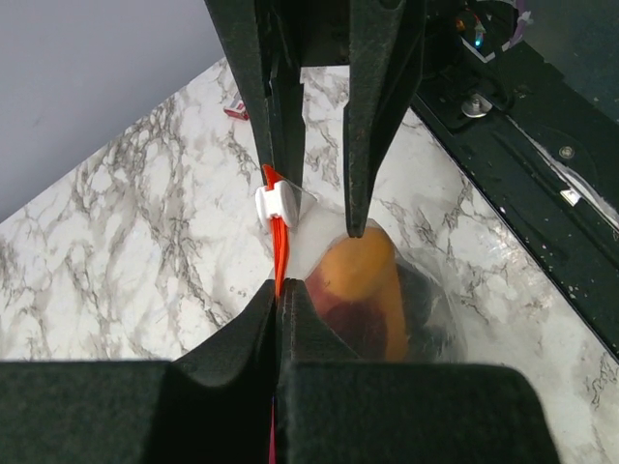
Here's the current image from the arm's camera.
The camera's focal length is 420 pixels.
(1) Tell me the distance from the viewpoint to point (283, 114).
Solution: 5.9 inches
(2) Distance of point (573, 132) from the lens?
Solution: 15.0 inches
(3) Is point (187, 81) nearer to the point the photo was taken from than point (557, 308)? Return a boolean.
Solution: false
(4) More than 20 inches between the camera and point (22, 200)? Return a boolean.
Solution: true
(5) How long would a straight line from point (22, 200) to point (151, 198) be?
Solution: 14.4 inches
(6) How far away does point (151, 198) sit from the point where this was shot?
Solution: 23.1 inches
(7) Can you tell how far point (329, 50) is from the camera?
Solution: 6.9 inches
(8) What is the distance between point (187, 81) and point (329, 50), measured point to point?
Solution: 23.5 inches
